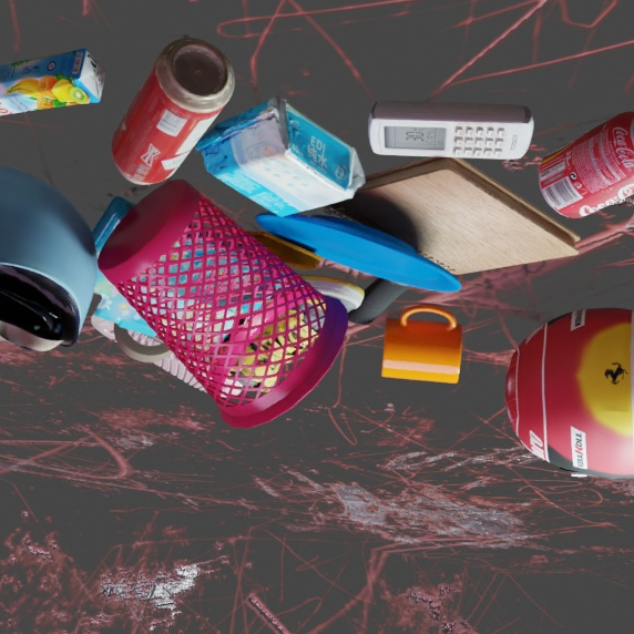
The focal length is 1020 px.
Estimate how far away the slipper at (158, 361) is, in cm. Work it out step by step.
Edge pixels: (90, 317), (205, 392)
True size across the line of sight ≈ 19.5 cm
Size in the image = √((205 − 90)² + (392 − 317)²) = 137 px
Depth = focal length × true size / size in the image = 1020 × 19.5 / 137 = 145.2 cm
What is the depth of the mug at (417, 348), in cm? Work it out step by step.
Edge pixels: (383, 343), (462, 343)
True size across the line of sight ≈ 10.1 cm
Size in the image = 462 − 383 = 79 px
Depth = focal length × true size / size in the image = 1020 × 10.1 / 79 = 130.4 cm
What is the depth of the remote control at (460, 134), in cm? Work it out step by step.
Edge pixels: (367, 127), (532, 134)
True size across the line of sight ≈ 14.3 cm
Size in the image = √((532 − 367)² + (134 − 127)²) = 165 px
Depth = focal length × true size / size in the image = 1020 × 14.3 / 165 = 88.4 cm
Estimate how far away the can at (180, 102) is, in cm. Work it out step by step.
Edge pixels: (214, 46), (126, 180)
True size across the line of sight ≈ 13.9 cm
Size in the image = √((214 − 126)² + (180 − 46)²) = 160 px
Depth = focal length × true size / size in the image = 1020 × 13.9 / 160 = 88.6 cm
